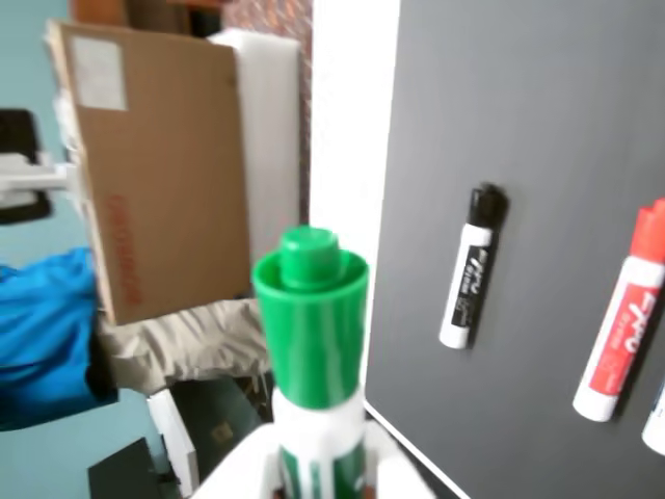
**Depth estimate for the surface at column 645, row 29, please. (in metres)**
0.17 m.

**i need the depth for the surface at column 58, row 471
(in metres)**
3.40 m.

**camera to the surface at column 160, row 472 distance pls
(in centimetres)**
343 cm.

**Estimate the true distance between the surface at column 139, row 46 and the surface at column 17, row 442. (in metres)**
4.41 m.

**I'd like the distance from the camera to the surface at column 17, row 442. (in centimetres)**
336 cm.

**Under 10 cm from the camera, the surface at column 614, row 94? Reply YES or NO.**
NO.

